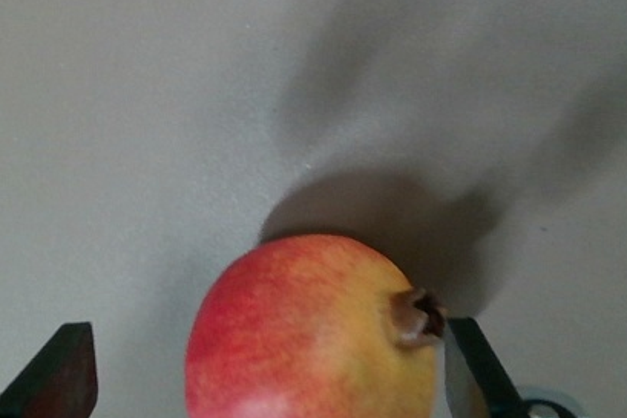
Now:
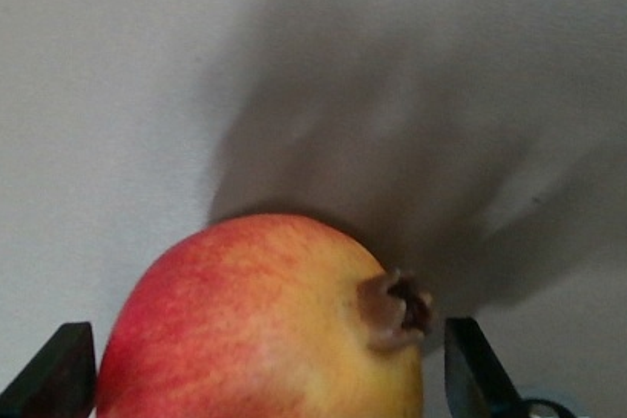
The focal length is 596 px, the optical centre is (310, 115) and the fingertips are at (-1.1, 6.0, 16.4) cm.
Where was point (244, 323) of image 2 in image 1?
[306, 320]
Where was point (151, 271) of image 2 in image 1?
[229, 274]
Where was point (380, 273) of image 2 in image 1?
[409, 288]
